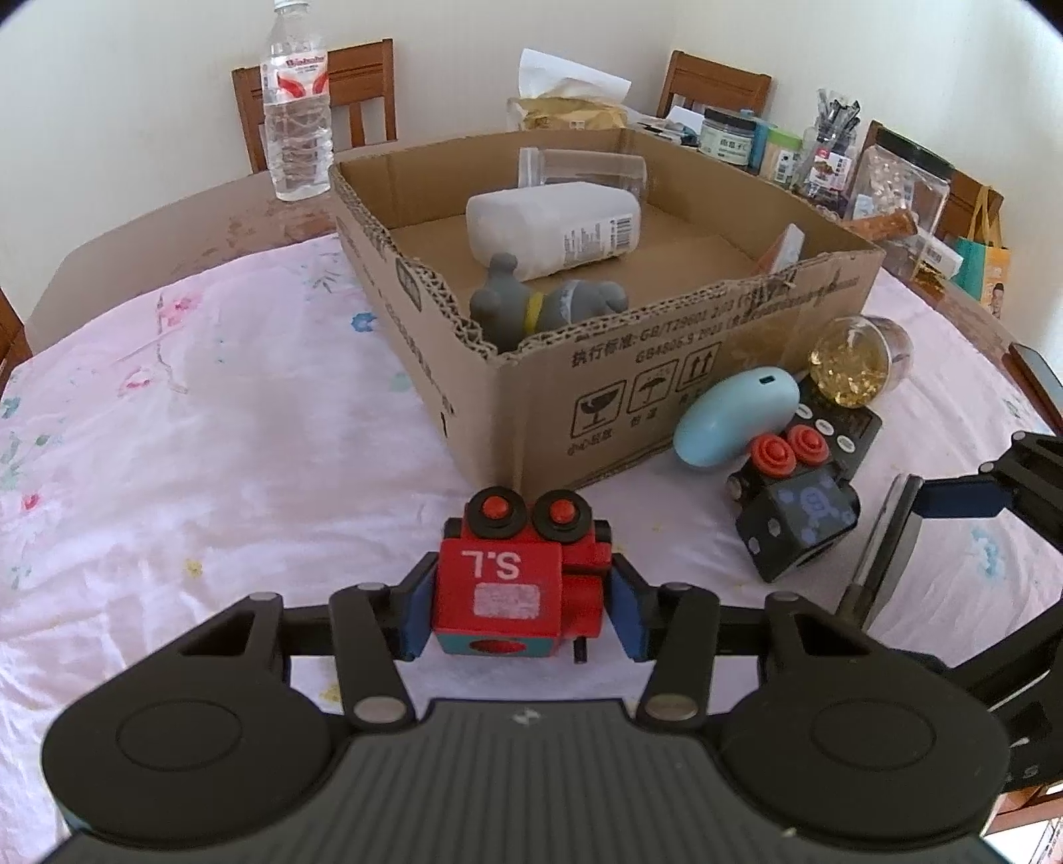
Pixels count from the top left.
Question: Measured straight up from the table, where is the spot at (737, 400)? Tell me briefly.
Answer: Its height is 4.4 cm.

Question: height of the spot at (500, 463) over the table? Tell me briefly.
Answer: It's 3.4 cm up.

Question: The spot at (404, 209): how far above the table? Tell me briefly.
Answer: It's 2.0 cm up.

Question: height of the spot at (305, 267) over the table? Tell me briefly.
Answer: Its height is 0.0 cm.

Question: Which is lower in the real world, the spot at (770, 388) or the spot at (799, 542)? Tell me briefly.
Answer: The spot at (799, 542) is lower.

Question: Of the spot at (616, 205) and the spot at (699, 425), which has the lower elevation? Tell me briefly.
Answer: The spot at (699, 425) is lower.

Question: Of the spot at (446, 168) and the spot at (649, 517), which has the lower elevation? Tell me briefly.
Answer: It's the spot at (649, 517).

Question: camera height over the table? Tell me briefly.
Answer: It's 15.3 cm up.

